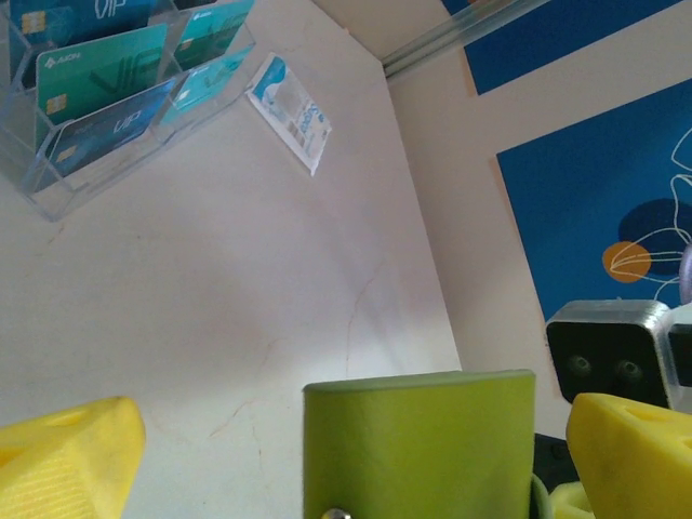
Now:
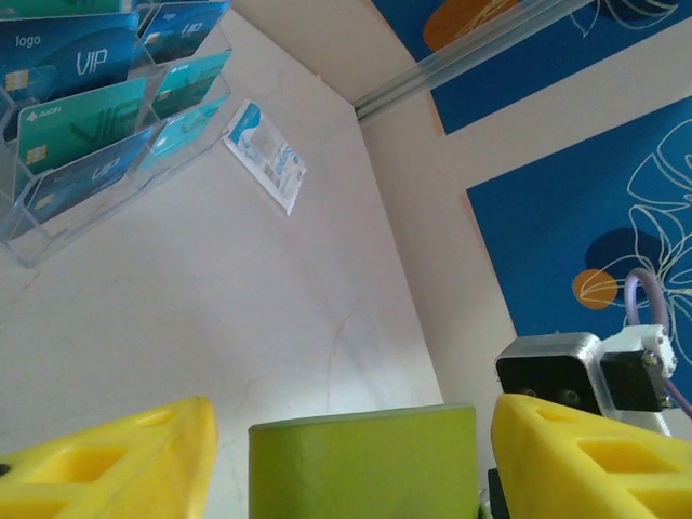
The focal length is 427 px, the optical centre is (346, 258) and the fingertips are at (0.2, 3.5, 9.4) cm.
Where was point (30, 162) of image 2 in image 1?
[51, 112]
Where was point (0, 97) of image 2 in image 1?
[17, 40]
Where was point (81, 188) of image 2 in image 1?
[103, 141]
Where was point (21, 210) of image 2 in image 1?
[43, 162]
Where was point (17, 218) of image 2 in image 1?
[40, 171]
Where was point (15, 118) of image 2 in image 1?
[33, 64]
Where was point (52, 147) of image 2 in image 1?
[72, 96]
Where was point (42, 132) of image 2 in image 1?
[61, 80]
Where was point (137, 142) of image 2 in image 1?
[159, 94]
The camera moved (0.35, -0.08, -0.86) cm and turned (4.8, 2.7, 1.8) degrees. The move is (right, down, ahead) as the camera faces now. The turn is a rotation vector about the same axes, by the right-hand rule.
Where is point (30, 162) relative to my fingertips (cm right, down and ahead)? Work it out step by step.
In image 1: (51, 112)
Lens distortion: small
Corrected for the turn = (51, 112) rotated by (-4.8, -2.7, -1.8) degrees = (24, 156)
Disparity in x = 24 − 30 = -6 px, too small to triangulate
Depth by eye ≈ 19.7 cm
Right of the camera ≈ -14.8 cm
Down from the camera ≈ -4.5 cm
Offset = (right, down, depth) − fingertips = (-14.8, -4.5, 19.7) − (0.2, 3.5, 9.4) = (-15.0, -8.0, 10.3) cm
Is that point where the fingertips would close? no
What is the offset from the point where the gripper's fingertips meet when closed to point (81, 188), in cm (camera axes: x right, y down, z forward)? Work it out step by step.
In image 1: (103, 141)
Lens distortion: small
Corrected for the turn = (103, 141) rotated by (-4.8, -2.7, -1.8) degrees = (77, 184)
Disparity in x = 77 − 81 = -4 px, too small to triangulate
Depth by eye ≈ 24.2 cm
Right of the camera ≈ -15.2 cm
Down from the camera ≈ -4.0 cm
Offset = (right, down, depth) − fingertips = (-15.2, -4.0, 24.2) − (0.2, 3.5, 9.4) = (-15.4, -7.5, 14.8) cm
Is that point where the fingertips would close? no
